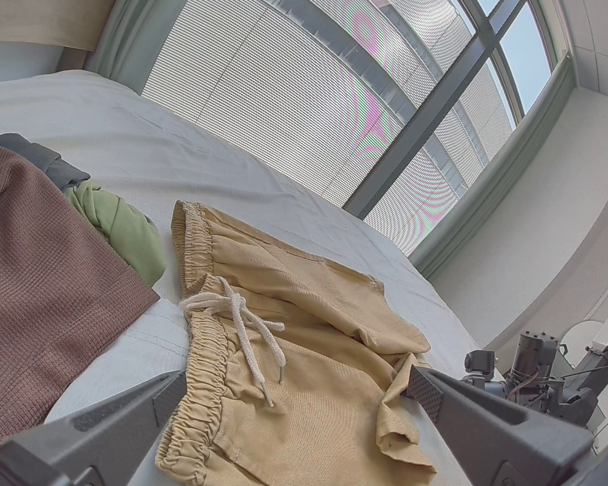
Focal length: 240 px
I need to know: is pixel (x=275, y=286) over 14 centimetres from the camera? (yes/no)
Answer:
Yes
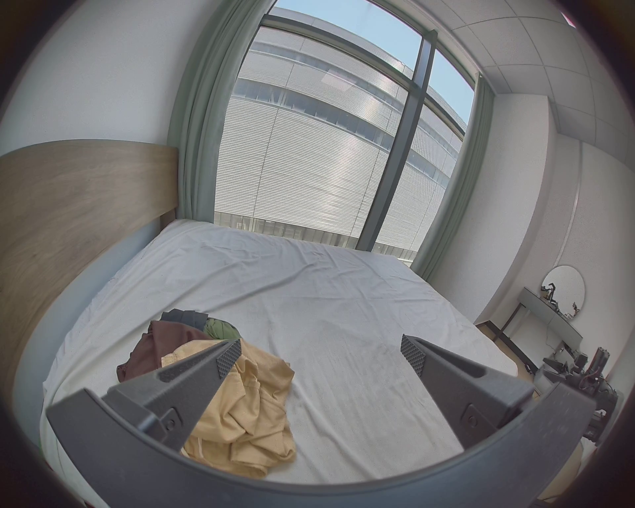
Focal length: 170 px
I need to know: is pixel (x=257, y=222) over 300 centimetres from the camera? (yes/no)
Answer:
No
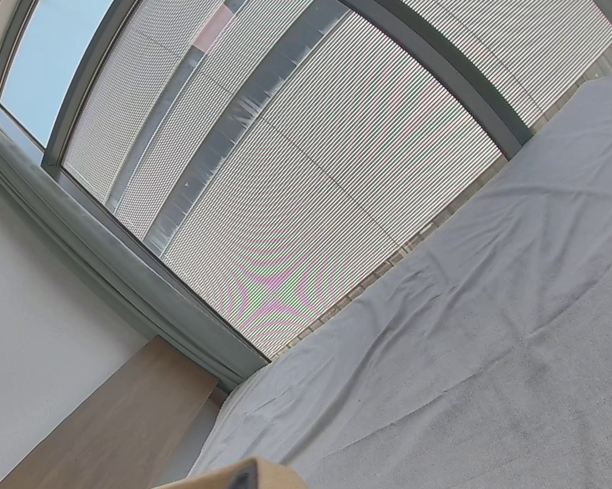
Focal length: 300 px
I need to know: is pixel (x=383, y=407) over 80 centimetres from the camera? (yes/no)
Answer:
No
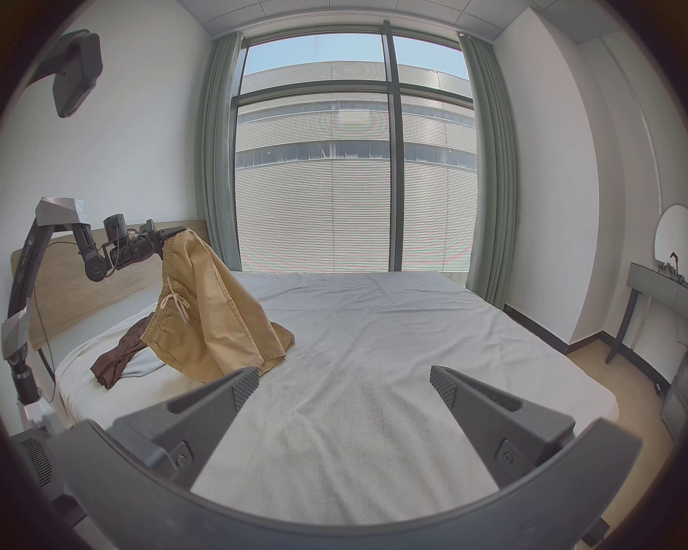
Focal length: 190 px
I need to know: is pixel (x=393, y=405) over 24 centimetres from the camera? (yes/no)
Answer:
Yes
